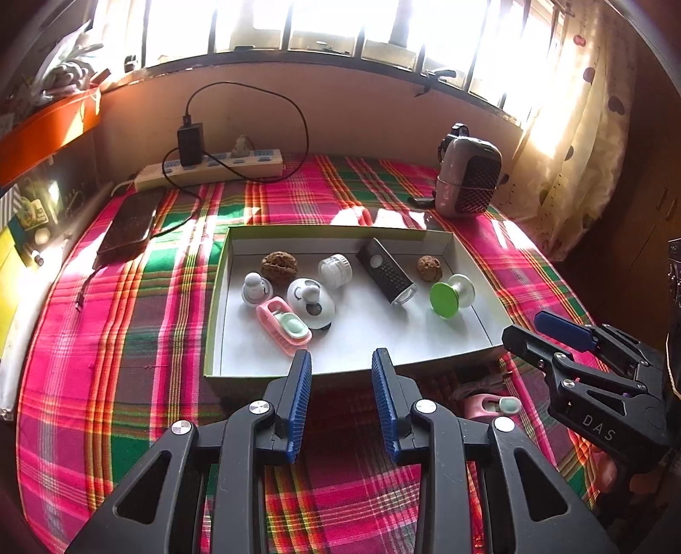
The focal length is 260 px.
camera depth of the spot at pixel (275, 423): 7.4cm
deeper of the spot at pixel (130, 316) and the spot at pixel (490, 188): the spot at pixel (490, 188)
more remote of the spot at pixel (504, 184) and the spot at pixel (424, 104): the spot at pixel (504, 184)
